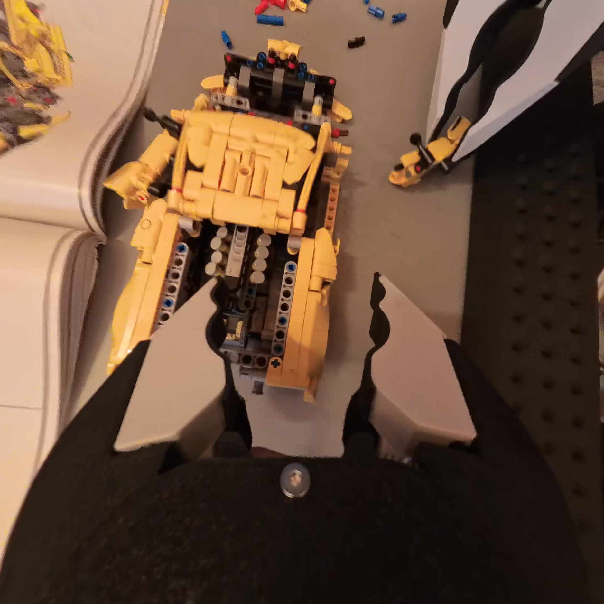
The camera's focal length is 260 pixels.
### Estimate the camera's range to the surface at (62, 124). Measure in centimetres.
17.6

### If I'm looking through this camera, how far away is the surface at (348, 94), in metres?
0.228

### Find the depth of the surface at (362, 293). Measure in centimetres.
20.1

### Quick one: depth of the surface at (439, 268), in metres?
0.211

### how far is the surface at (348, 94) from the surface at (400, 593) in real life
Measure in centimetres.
29.8

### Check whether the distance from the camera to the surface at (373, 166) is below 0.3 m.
yes

